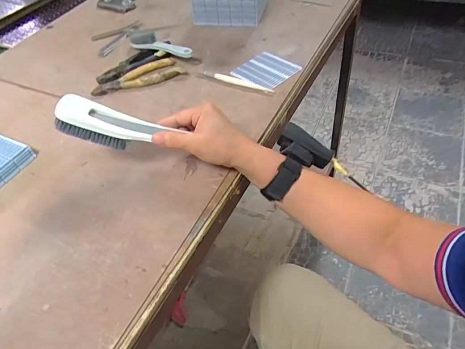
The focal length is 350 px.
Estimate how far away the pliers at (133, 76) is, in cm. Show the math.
Edges: (91, 95), (176, 67)
Physical size across the line of sight ≈ 16.1 cm
Size in pixels = √((176 − 91)² + (95 − 67)²) = 89 px
Depth = focal length × physical size / size in pixels = 350 × 16.1 / 89 = 63.3 cm
